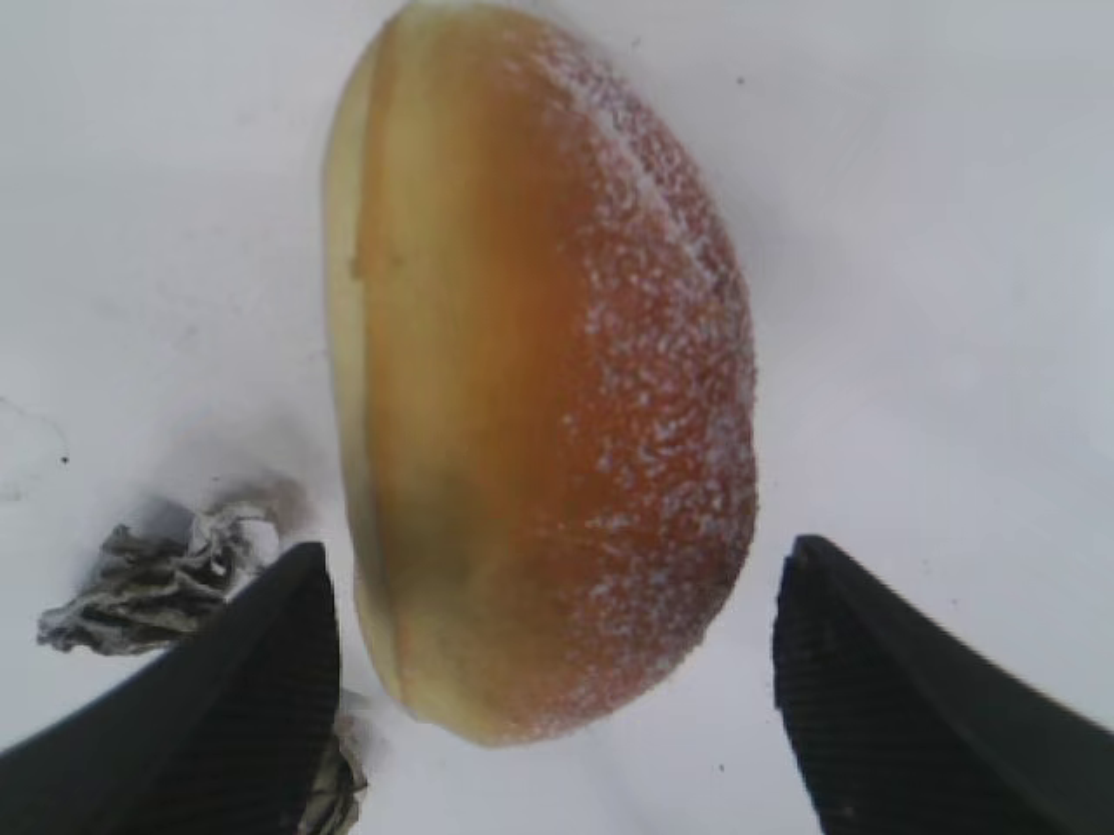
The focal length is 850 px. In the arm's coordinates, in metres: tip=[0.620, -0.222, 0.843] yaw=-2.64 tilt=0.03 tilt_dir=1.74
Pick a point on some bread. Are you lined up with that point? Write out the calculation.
Bread: at (543, 355)
Spot straight below the gripper: (552, 565)
Error right in the picture ≈ -0.001 m
Error up in the picture ≈ 0.037 m
Picture right, in the arm's axes = (cos(yaw), sin(yaw)) = (cos(-2.64), sin(-2.64)) = (-0.877, -0.481)
Picture up, in the arm's axes = (-sin(yaw), cos(yaw)) = (0.481, -0.877)
Move = error right * picture right + error up * picture up = -0.001 * (-0.877, -0.481) + 0.037 * (0.481, -0.877) = (0.019, -0.032) m
New position = tip + move = (0.620, -0.222) + (0.019, -0.032) = (0.639, -0.254) m
Distance to move = sqrt(0.019^2 + (-0.032)^2) = 0.037 m
Lined up (within 0.02 m)? 0.037 >= 0.02, so no
